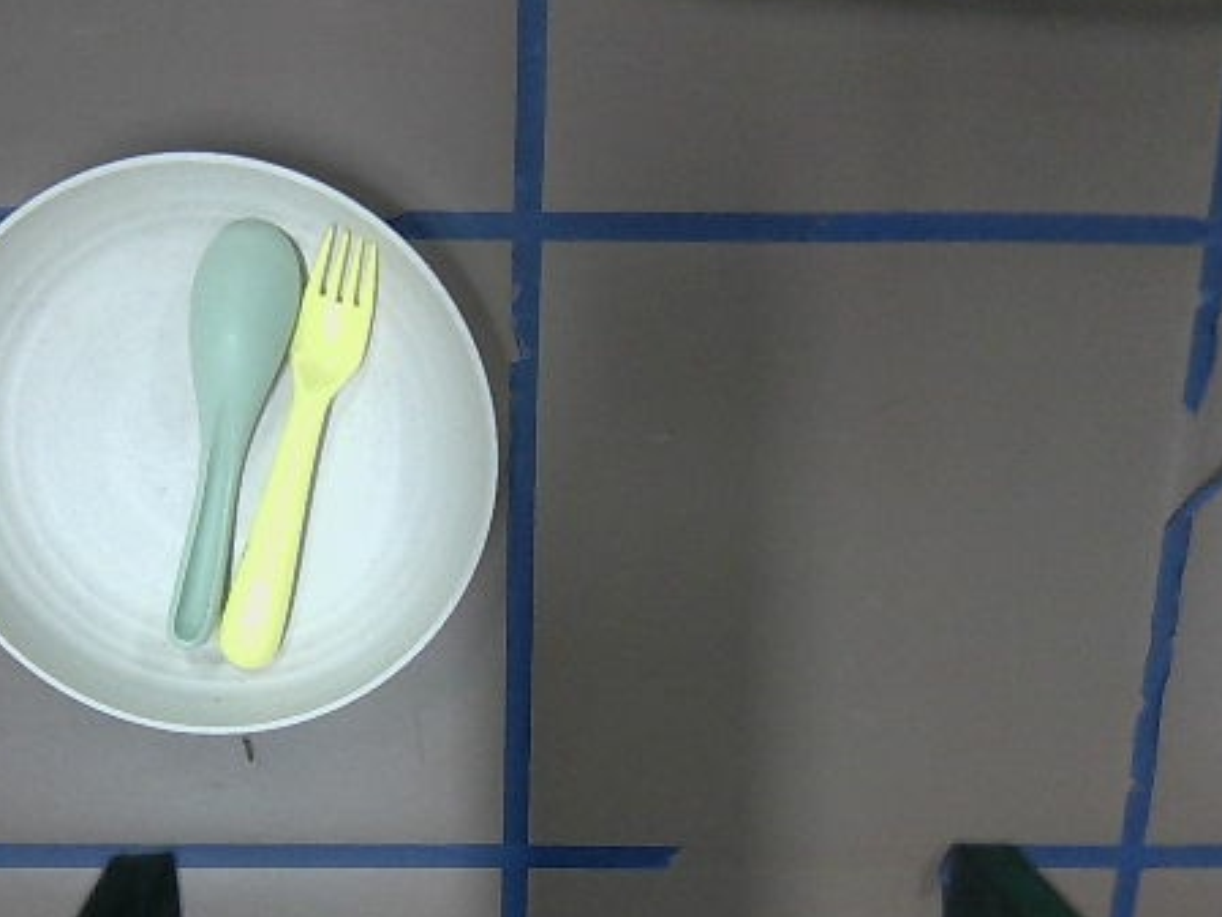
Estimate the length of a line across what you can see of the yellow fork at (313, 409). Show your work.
True size ≈ 15.7 cm
Opposite edges: (249, 671), (357, 235)
Apparent size = √((357 - 249)² + (671 - 235)²) = 449 px
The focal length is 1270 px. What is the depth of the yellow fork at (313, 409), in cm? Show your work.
Depth = focal length · true size / apparent size = 1270 · 15.7 / 449 = 44.4 cm
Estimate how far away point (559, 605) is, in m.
0.464
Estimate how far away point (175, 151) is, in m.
0.426
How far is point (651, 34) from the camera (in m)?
0.415
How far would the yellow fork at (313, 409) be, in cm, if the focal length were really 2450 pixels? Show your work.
Depth = focal length · true size / apparent size = 2450 · 15.7 / 449 = 85.7 cm
